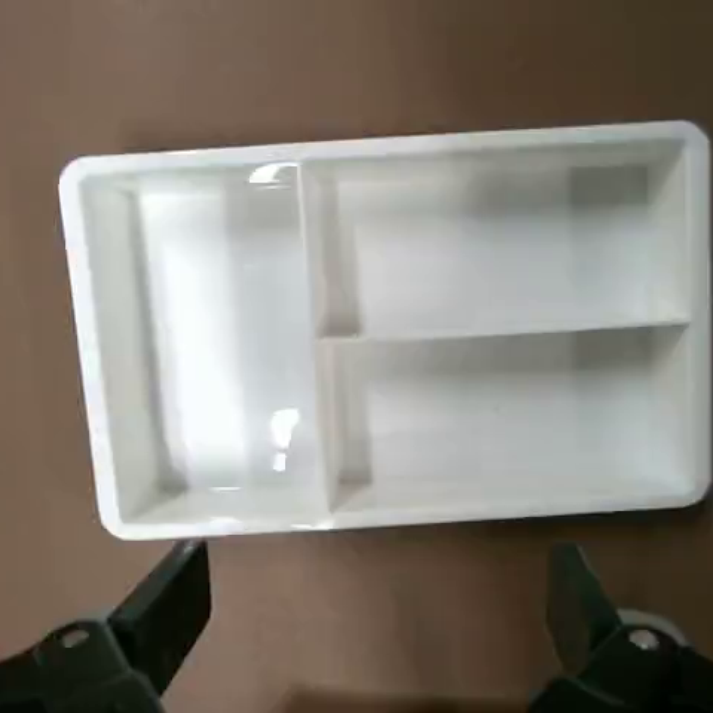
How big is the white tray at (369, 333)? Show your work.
Real span ≈ 23.6 cm
Edge pixels: (81, 350), (708, 312)
Apparent span = √((708 - 81)² + (350 - 312)²) = 628 px
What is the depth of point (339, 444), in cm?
24.7
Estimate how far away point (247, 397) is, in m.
0.25
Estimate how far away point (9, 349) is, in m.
0.25
